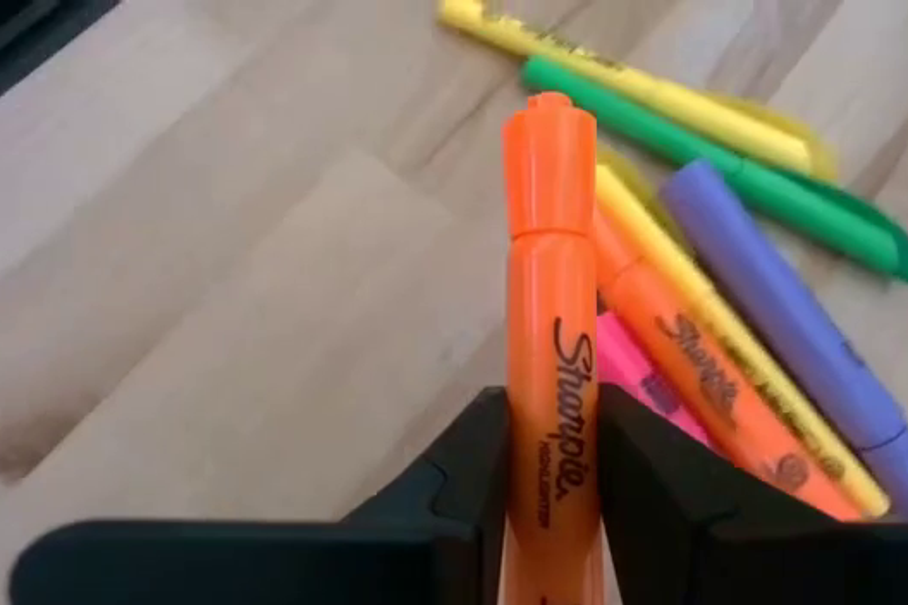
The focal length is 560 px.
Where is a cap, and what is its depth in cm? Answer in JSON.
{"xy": [549, 134], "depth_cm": 10.0}
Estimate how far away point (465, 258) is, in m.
0.163
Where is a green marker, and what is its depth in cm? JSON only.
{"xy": [809, 205], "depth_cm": 16.6}
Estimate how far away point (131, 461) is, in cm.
14.3
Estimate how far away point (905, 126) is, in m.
0.185
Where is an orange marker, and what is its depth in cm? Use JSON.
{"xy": [552, 561], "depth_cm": 8.8}
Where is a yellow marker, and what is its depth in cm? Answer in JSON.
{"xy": [618, 205], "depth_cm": 15.9}
